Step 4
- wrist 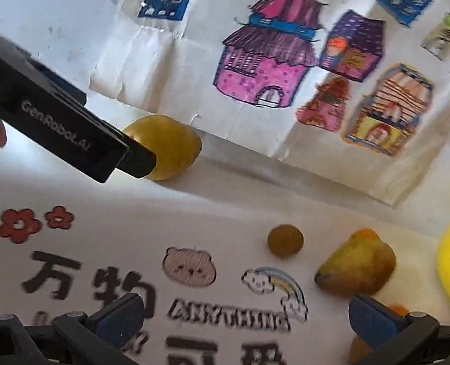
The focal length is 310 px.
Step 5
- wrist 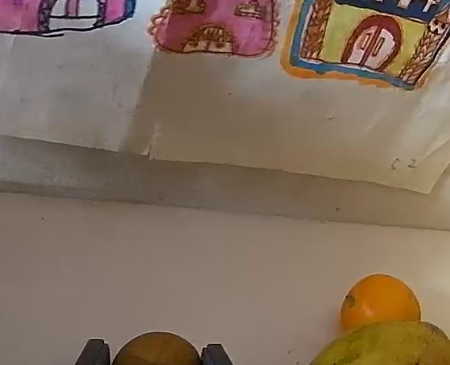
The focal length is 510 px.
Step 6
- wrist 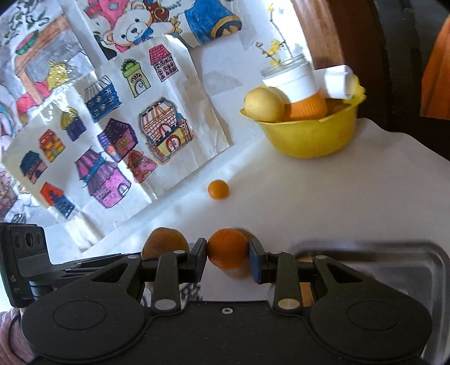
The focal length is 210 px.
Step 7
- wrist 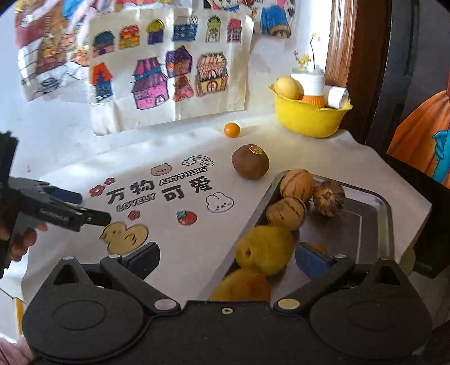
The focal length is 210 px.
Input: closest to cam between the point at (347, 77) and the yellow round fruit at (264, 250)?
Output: the yellow round fruit at (264, 250)
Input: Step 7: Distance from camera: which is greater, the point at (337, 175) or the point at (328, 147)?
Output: the point at (328, 147)
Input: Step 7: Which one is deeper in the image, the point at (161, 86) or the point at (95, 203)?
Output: the point at (161, 86)
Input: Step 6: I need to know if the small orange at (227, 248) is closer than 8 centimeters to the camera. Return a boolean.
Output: false
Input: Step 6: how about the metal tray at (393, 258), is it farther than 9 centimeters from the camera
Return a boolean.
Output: true
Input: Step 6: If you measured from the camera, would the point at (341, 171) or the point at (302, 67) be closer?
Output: the point at (302, 67)
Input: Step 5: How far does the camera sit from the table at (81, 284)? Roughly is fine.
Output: 19 centimeters
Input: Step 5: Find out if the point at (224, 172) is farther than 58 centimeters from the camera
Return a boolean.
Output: false
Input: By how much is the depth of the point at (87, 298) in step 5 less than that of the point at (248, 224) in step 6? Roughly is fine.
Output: 12 centimeters
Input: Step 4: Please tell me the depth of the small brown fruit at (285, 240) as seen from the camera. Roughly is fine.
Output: 25 centimeters
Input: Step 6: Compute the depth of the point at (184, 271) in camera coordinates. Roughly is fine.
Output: 9 centimeters
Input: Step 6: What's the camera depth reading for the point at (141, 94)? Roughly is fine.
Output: 29 centimeters
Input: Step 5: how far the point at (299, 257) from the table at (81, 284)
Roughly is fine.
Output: 11 centimeters
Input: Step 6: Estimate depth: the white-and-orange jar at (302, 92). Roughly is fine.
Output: 27 centimeters
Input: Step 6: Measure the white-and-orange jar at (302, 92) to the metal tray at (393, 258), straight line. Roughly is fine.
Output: 25 centimeters
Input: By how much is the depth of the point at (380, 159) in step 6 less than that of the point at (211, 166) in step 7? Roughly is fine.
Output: 11 centimeters
